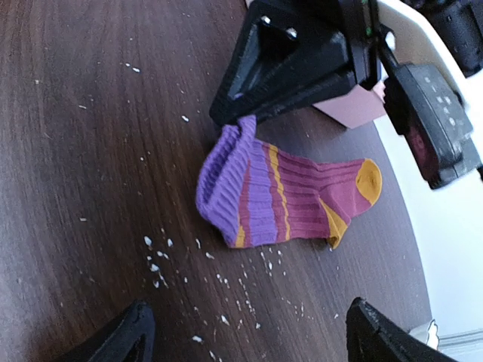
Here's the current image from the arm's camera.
end effector lateral offset to the sock @ (266, 195): Right by 1.4 cm
camera depth of the sock @ (266, 195): 19.2 cm
